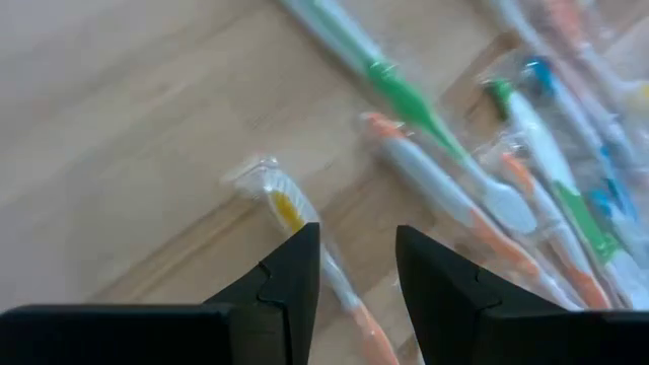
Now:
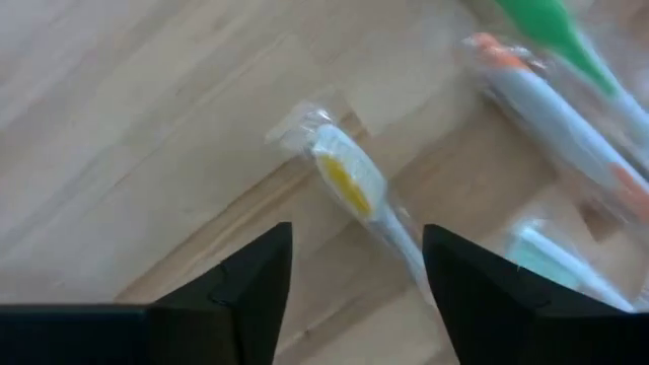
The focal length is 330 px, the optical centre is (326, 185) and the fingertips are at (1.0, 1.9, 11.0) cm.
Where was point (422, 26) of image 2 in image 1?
[329, 103]
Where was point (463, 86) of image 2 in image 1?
[361, 149]
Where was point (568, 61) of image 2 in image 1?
[431, 135]
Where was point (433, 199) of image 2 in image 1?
[348, 237]
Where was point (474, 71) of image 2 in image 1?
[368, 138]
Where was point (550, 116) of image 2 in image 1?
[425, 172]
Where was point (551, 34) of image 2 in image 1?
[417, 116]
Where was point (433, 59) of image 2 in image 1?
[336, 128]
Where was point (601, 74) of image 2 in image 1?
[454, 145]
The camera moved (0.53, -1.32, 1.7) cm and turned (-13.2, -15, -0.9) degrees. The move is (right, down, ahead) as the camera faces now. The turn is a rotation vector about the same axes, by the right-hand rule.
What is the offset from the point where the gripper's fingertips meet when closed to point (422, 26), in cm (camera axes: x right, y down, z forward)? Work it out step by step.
In image 1: (329, 103)
Lens distortion: small, but the shift is too small to rely on once the turn is undone
Estimated depth: about 10.3 cm
Right of the camera = (x - centre x) * depth / focal length = (422 - 326) * 10.3 / 330 = 3.0 cm
Down from the camera = (y - centre y) * depth / focal length = (26 - 185) * 10.3 / 330 = -5.0 cm
From the fingertips = (right, down, depth) - fingertips = (3.0, -5.0, 10.3) - (1.0, 1.9, 11.0) = (2.0, -6.9, -0.7) cm
Is that point where the fingertips would close? no
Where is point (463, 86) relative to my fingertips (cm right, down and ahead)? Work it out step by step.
In image 1: (361, 149)
Lens distortion: small
Without the rotation = (361, 149) rotated by (13.2, 15, 0.9) degrees = (459, 64)
Disparity in y = 64 - 86 = -22 px
Pixels from centre = 64 - 185 = -121 px
Depth = (focal length * move down - pixels from centre * move ahead) / disparity = (330 * (-1.32) - (-121) * 1.7) / (-22) = (-435.6 - (-205.7)) / (-22) = -229.9 / (-22) = 10.5 cm
Right of the camera = (x - centre x) * depth / focal length = (463 - 326) * 10.5 / 330 = 4.4 cm
Down from the camera = (y - centre y) * depth / focal length = (86 - 185) * 10.5 / 330 = -3.1 cm
From the fingertips = (right, down, depth) - fingertips = (4.4, -3.1, 10.5) - (1.0, 1.9, 11.0) = (3.4, -5.0, -0.5) cm
Is that point where the fingertips would close? no
